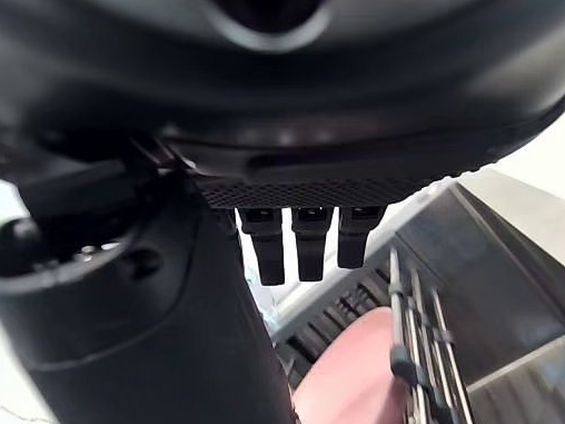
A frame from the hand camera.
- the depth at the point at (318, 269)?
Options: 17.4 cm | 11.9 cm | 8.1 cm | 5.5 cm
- 17.4 cm
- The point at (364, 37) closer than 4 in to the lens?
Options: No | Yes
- Yes
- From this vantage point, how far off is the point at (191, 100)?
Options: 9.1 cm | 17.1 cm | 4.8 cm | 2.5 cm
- 4.8 cm
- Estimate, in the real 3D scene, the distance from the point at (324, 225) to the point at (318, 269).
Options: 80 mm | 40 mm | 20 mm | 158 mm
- 40 mm
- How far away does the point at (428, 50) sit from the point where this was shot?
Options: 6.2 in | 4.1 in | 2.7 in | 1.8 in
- 1.8 in
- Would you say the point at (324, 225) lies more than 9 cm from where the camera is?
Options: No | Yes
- Yes
